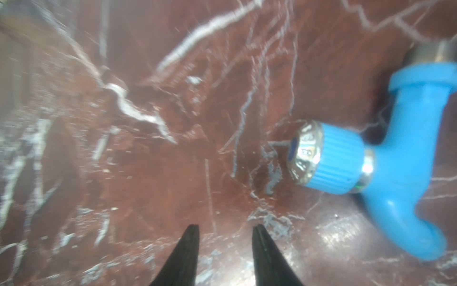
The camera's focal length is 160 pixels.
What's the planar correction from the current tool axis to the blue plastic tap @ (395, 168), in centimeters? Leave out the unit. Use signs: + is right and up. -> +9.1, +3.7
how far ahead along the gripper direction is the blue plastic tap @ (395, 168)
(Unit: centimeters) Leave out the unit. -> 0.9
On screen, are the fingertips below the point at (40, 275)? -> no
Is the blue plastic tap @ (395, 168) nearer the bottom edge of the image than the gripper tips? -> no
